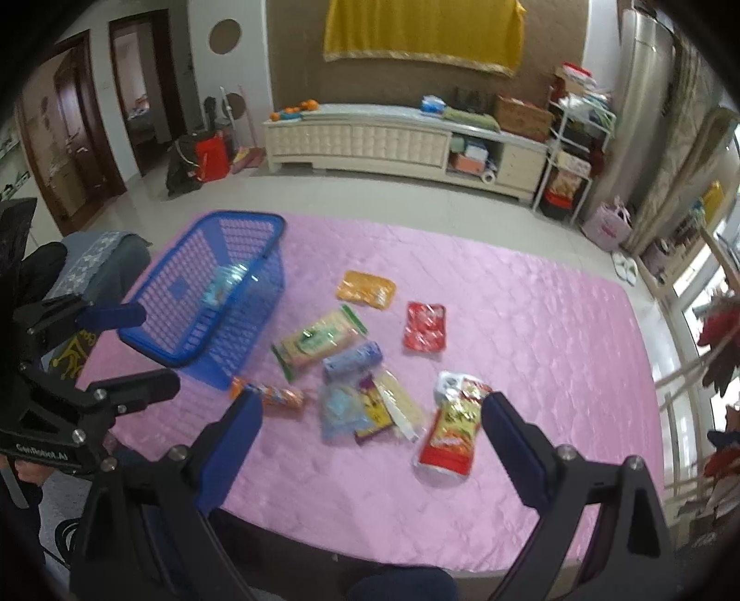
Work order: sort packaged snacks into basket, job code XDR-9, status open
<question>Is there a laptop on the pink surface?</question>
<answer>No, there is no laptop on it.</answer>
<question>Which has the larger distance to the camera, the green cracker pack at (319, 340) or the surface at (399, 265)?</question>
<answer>the surface at (399, 265)</answer>
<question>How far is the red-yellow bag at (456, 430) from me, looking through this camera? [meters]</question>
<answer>0.307 m</answer>
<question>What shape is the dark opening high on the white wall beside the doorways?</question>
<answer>It is round.</answer>
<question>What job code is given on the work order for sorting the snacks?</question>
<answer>XDR-9</answer>
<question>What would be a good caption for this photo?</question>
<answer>Packaged snacks and a plastic basket sit on a quilted pink cover in a living room, with gripper jaws in the foreground.</answer>
